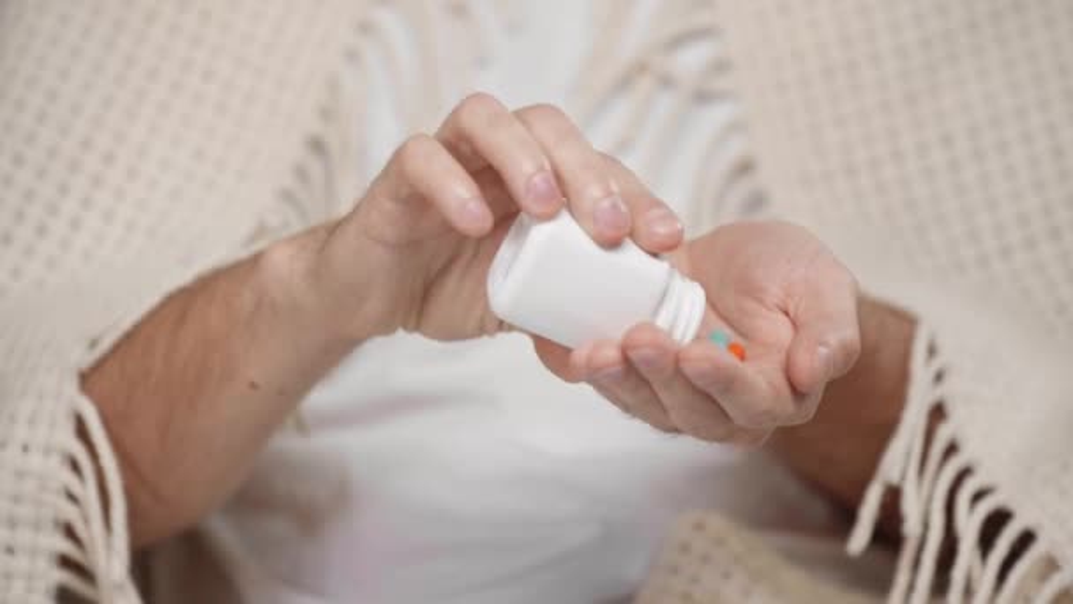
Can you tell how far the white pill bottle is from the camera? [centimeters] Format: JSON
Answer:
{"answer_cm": 71.9}
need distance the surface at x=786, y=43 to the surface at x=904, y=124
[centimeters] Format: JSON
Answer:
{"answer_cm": 7.5}
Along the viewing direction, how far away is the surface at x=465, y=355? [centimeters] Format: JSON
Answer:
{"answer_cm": 100.3}
